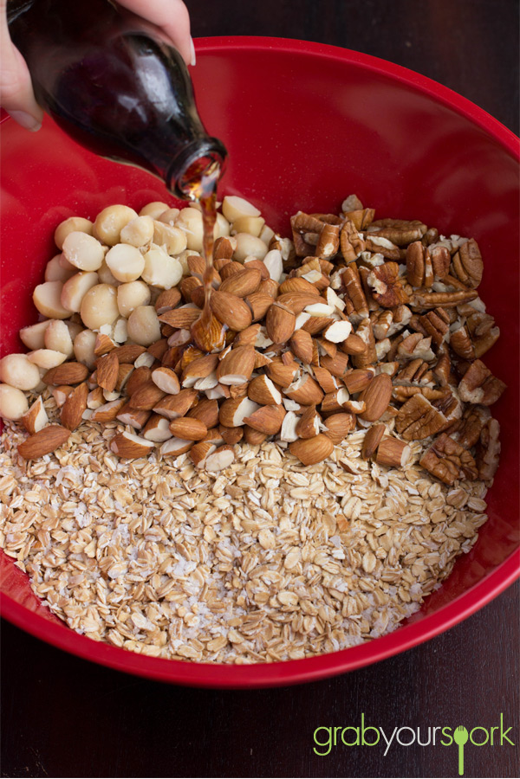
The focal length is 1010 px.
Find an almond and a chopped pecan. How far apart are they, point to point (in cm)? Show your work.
Almond: pixel (43, 441), depth: about 42.9 cm
Chopped pecan: pixel (442, 298), depth: about 45.2 cm
Gap across the image: about 18.5 cm
Depth gap = 45.2 - 42.9 = 2.3 cm
Distance = sqrt(gap across the image^2 + depth gap^2) = sqrt(18.5^2 + 2.3^2) = 18.6 cm
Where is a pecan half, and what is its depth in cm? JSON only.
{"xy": [399, 230], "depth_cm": 47.3}
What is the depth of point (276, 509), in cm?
41.5
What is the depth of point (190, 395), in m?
0.426
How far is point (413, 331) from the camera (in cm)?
46.1
